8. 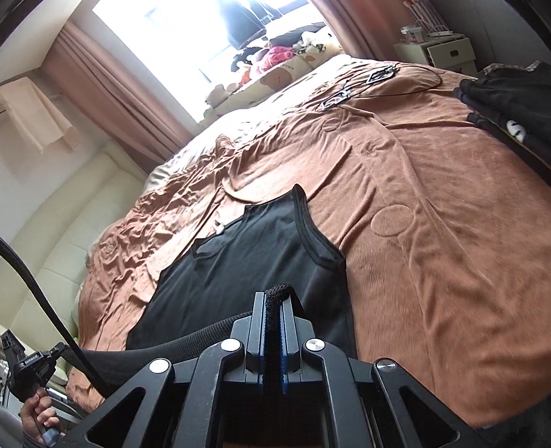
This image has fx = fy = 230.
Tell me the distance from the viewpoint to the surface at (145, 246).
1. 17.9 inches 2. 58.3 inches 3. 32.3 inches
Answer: 3. 32.3 inches
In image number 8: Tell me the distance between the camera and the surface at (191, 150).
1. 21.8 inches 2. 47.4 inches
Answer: 2. 47.4 inches
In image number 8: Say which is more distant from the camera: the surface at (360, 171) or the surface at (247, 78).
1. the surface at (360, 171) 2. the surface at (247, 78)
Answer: 2. the surface at (247, 78)
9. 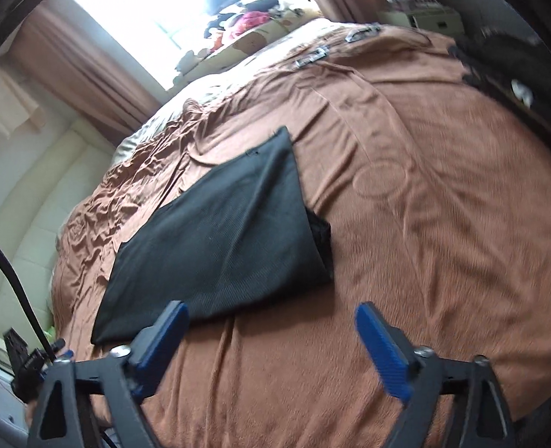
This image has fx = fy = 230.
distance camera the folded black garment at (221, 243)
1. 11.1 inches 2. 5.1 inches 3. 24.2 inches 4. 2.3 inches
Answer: 1. 11.1 inches
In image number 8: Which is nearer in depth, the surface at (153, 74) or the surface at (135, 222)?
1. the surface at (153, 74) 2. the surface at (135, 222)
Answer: 2. the surface at (135, 222)
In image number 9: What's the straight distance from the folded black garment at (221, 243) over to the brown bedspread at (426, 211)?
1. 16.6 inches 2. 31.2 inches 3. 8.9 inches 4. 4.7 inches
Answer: 3. 8.9 inches
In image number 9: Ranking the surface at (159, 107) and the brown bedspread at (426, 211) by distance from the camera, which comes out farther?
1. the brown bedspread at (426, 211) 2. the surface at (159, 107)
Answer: 2. the surface at (159, 107)
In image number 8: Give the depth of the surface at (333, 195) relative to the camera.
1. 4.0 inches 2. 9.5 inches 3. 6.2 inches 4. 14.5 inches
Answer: 4. 14.5 inches
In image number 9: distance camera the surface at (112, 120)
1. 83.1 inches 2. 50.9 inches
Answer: 2. 50.9 inches
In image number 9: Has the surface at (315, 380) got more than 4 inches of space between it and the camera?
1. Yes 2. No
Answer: 1. Yes
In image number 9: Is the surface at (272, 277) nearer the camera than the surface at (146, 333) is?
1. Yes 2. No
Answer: 2. No
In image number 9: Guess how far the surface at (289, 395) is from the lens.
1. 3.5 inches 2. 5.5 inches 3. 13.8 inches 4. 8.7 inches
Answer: 2. 5.5 inches
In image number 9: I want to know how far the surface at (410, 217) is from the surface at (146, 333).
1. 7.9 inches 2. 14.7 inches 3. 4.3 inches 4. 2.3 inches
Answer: 1. 7.9 inches
